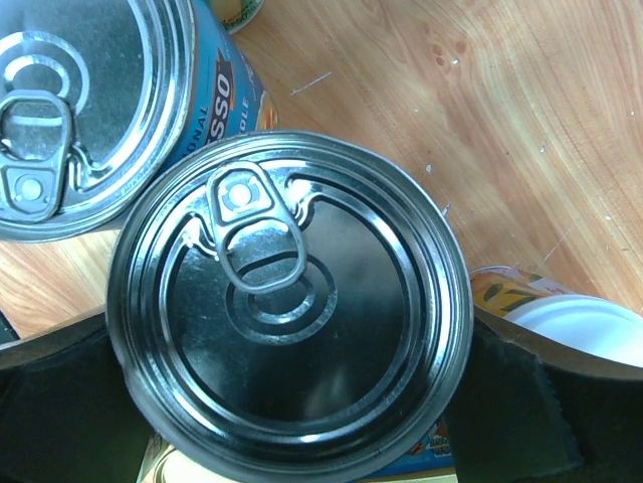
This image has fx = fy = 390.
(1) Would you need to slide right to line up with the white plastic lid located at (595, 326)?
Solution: yes
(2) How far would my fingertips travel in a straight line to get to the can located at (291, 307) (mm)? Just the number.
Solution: 60
